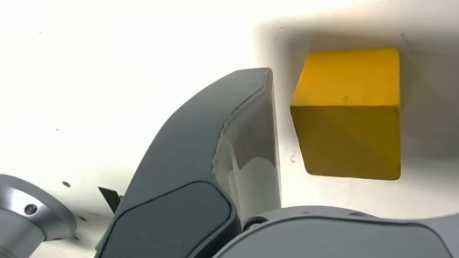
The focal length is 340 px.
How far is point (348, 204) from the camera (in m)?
0.23
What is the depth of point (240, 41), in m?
0.17
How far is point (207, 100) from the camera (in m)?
0.10
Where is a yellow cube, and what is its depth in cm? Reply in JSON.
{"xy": [349, 112], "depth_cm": 11.9}
